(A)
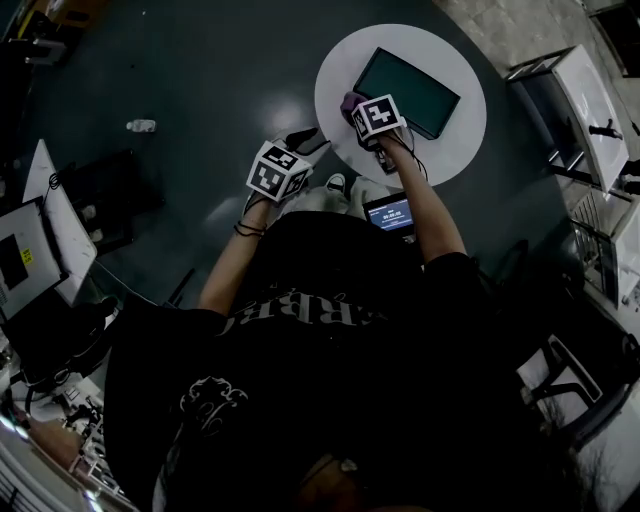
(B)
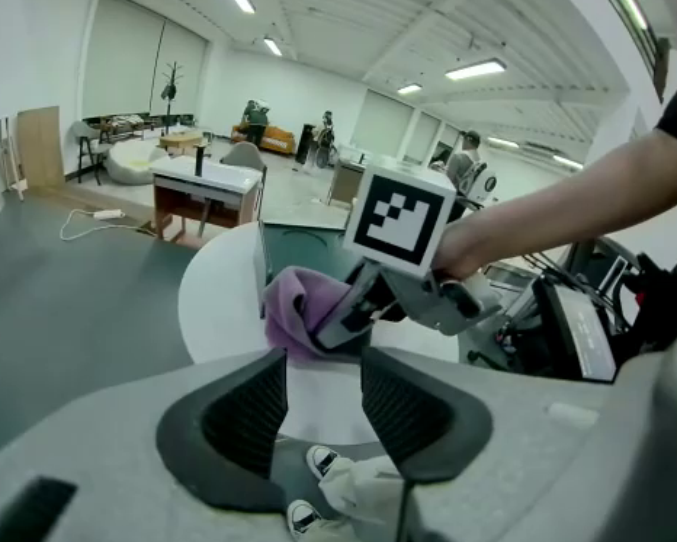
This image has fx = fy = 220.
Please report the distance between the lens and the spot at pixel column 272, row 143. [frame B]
About 507 cm.

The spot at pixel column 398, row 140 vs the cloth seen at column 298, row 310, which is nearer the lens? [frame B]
The cloth seen at column 298, row 310.

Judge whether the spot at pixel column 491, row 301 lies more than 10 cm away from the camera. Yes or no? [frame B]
Yes.

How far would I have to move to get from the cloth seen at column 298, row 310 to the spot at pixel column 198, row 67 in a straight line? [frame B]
About 667 cm.

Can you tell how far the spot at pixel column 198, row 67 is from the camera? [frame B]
About 335 cm.

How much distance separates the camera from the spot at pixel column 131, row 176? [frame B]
About 193 cm.

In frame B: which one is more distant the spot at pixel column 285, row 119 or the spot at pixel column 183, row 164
The spot at pixel column 285, row 119.

